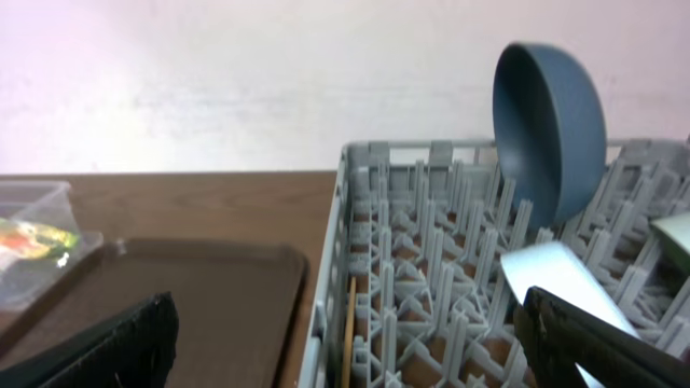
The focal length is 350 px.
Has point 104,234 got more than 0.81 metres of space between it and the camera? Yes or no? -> no
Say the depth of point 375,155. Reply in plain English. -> Measured from the camera, point 375,155 is 0.53 metres away.
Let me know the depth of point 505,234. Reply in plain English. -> From the look of it, point 505,234 is 0.46 metres from the camera.
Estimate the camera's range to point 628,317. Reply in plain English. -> Relative to the camera, point 628,317 sits at a depth of 0.35 metres.
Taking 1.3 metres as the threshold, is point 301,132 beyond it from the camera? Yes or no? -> no
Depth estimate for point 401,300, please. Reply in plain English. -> The distance from the camera to point 401,300 is 0.38 metres.
